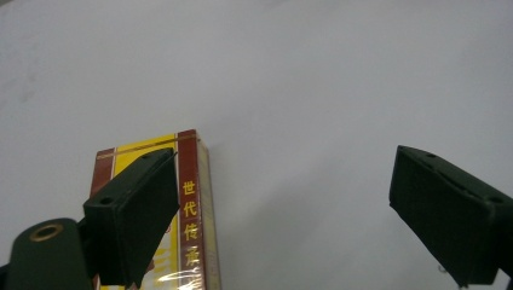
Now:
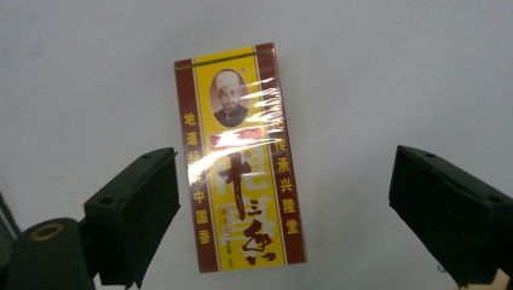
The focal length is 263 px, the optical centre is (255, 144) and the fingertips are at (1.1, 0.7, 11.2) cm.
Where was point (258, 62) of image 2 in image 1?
[178, 146]
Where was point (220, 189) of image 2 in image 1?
out of view
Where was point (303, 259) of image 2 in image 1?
out of view
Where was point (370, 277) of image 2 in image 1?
out of view
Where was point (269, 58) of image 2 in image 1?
[189, 142]
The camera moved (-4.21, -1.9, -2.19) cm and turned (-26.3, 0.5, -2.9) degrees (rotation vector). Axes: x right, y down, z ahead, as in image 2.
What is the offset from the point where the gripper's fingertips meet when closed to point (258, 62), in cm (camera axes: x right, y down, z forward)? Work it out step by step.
Same point in image 1: (178, 146)
Lens distortion: small
Corrected for the turn = (178, 146) rotated by (26.3, -0.5, 2.9) degrees = (170, 12)
Shift in x = 170 - 258 = -88 px
Pixels from centre = 170 - 255 = -85 px
Depth = (focal length * move right - pixels from centre * move ahead) / shift = (263 * (-4.21) - (-85) * (-2.19)) / (-88) = (-1107.23 - 186.15) / (-88) = -1293.38 / (-88) = 14.7 cm
Right of the camera = (x - centre x) * depth / focal length = (258 - 255) * 14.7 / 263 = 0.2 cm
Down from the camera = (y - centre y) * depth / focal length = (62 - 144) * 14.7 / 263 = -4.6 cm
Offset = (right, down, depth) - fingertips = (0.2, -4.6, 14.7) - (1.1, 0.7, 11.2) = (-0.9, -5.3, 3.5) cm
Would closing now pinch that exact spot? no
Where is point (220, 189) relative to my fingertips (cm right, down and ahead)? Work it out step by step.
Same point in image 1: out of view, so can't triangulate
Estimated depth: about 14.1 cm
Right of the camera = (x - centre x) * depth / focal length = (220 - 255) * 14.1 / 263 = -1.9 cm
Down from the camera = (y - centre y) * depth / focal length = (189 - 144) * 14.1 / 263 = 2.4 cm
Offset = (right, down, depth) - fingertips = (-1.9, 2.4, 14.1) - (1.1, 0.7, 11.2) = (-3.0, 1.7, 2.9) cm
Would closing now pinch that exact spot? no
